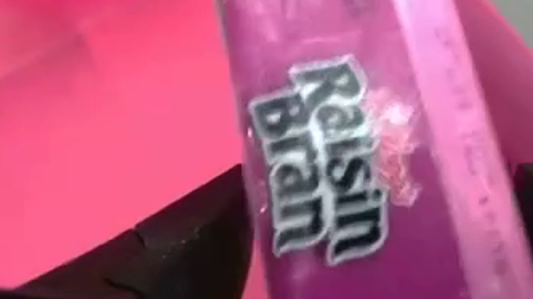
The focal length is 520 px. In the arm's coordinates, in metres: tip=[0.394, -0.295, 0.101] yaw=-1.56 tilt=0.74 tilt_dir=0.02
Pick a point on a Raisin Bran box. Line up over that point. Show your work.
Raisin Bran box: at (370, 181)
Where the gripper would land: (384, 185)
Offset right in the picture ~ -0.005 m
Offset up in the picture ~ -0.007 m
Picture right, in the arm's axes = (cos(yaw), sin(yaw)) = (cos(-1.56), sin(-1.56)) = (0.011, -1.000)
Picture up, in the arm's axes = (-sin(yaw), cos(yaw)) = (1.000, 0.011)
Move = offset right * picture right + offset up * picture up = -0.005 * (0.011, -1.000) + (-0.007) * (1.000, 0.011) = (-0.007, 0.005) m
Target = tip + move = (0.394, -0.295) + (-0.007, 0.005) = (0.387, -0.290) m
Distance to move = sqrt((-0.007)**2 + 0.005**2) = 0.009 m
Already lined up (within 0.02 m)? 0.009 < 0.02, so yes
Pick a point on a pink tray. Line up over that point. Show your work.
Pink tray: at (60, 79)
Where the gripper would land: (384, 185)
Offset right in the picture ~ -0.125 m
Offset up in the picture ~ 0.061 m
Picture right, in the arm's axes = (cos(yaw), sin(yaw)) = (cos(-1.56), sin(-1.56)) = (0.011, -1.000)
Picture up, in the arm's axes = (-sin(yaw), cos(yaw)) = (1.000, 0.011)
Move = offset right * picture right + offset up * picture up = -0.125 * (0.011, -1.000) + 0.061 * (1.000, 0.011) = (0.060, 0.126) m
Target = tip + move = (0.394, -0.295) + (0.060, 0.126) = (0.454, -0.169) m
Distance to move = sqrt(0.060**2 + 0.126**2) = 0.140 m
Already lined up (within 0.02 m)? 0.140 >= 0.02, so no
